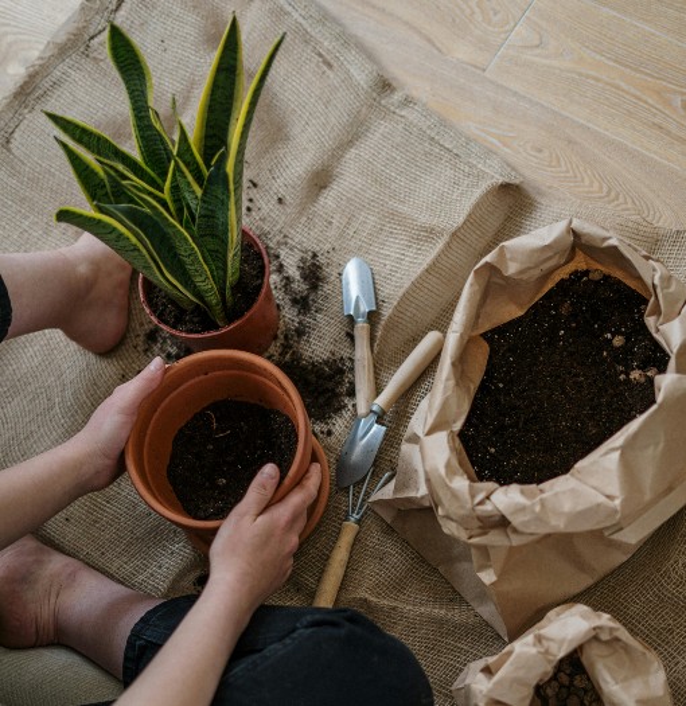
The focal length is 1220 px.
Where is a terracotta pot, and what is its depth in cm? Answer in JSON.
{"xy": [195, 397], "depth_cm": 136.8}
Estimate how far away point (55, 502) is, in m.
1.335
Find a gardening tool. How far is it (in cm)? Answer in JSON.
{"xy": [371, 425], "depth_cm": 141.5}
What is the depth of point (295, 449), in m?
1.354
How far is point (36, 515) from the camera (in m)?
1.325
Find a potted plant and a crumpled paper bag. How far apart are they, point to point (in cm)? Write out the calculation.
Potted plant: pixel (180, 202), depth ≈ 128.8 cm
Crumpled paper bag: pixel (554, 642), depth ≈ 123.3 cm
Gap across the image ≈ 59.2 cm
Depth gap = 128.8 - 123.3 = 5.5 cm
Straight-line distance = sqrt(gap across the image^2 + depth gap^2) = sqrt(59.2^2 + 5.5^2) = 59.5 cm
